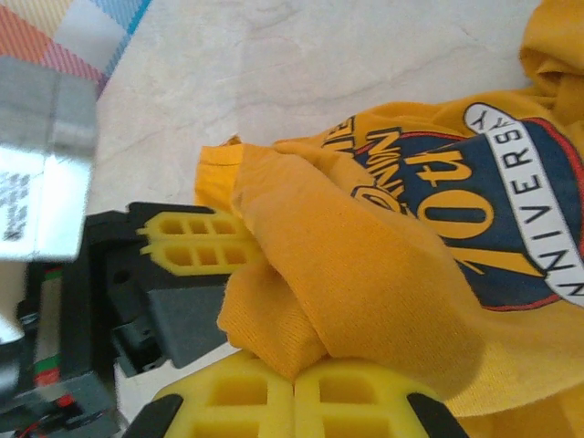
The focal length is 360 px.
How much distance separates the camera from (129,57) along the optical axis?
56.2 centimetres

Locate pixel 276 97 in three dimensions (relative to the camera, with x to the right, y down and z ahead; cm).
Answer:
(-1.1, -12.9, 37.5)

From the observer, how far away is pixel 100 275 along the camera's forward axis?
0.128 meters

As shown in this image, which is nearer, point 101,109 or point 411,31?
point 411,31

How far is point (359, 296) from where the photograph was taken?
81 mm

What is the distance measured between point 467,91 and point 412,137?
3.05 inches

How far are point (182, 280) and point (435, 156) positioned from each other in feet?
0.522

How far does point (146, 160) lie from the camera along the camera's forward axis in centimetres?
45.8

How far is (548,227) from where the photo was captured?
0.551 ft

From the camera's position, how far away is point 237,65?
0.423m

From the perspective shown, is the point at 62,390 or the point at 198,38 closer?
the point at 62,390

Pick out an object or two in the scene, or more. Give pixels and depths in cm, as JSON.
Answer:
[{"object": "t-shirt", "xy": [365, 275], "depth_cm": 8.4}]

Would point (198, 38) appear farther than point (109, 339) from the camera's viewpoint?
Yes

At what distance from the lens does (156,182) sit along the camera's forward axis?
1.425 feet

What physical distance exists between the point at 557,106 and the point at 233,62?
0.340 m

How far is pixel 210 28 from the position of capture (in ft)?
1.551

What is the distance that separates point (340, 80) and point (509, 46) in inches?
5.41

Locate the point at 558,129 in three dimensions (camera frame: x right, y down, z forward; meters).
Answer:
(0.139, -0.047, 0.182)
